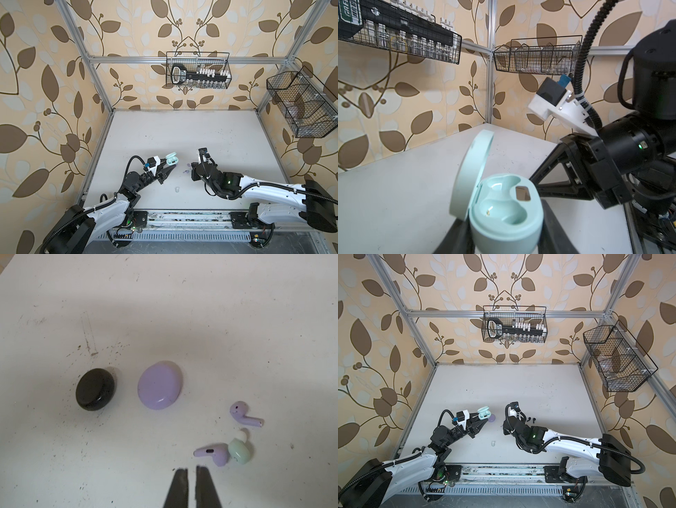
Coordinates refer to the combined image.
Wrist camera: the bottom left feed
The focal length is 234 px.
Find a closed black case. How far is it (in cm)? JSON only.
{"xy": [96, 389], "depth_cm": 27.9}
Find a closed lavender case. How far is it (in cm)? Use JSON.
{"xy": [159, 385], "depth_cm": 25.6}
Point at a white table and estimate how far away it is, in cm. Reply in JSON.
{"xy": [282, 290], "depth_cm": 28.7}
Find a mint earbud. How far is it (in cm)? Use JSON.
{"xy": [239, 450], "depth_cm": 21.2}
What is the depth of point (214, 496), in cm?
7.6
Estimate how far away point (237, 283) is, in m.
0.311
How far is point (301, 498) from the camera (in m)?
0.196
